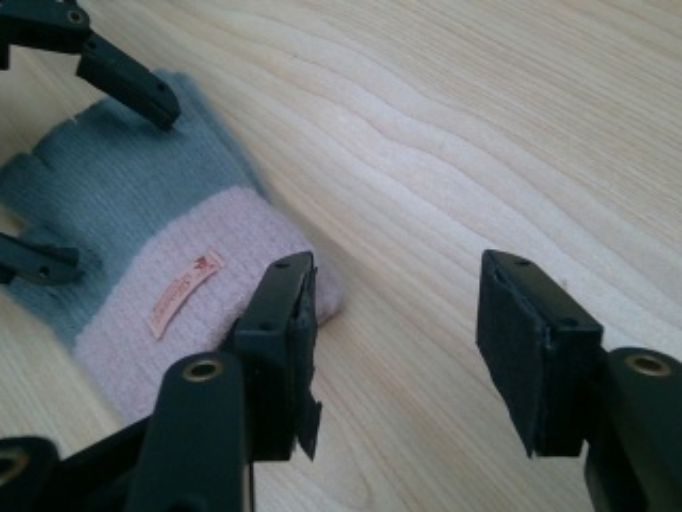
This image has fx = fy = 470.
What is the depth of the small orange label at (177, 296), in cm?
15.8
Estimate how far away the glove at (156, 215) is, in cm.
19.7
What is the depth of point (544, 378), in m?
0.07
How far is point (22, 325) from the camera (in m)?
0.20
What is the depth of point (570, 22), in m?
0.21
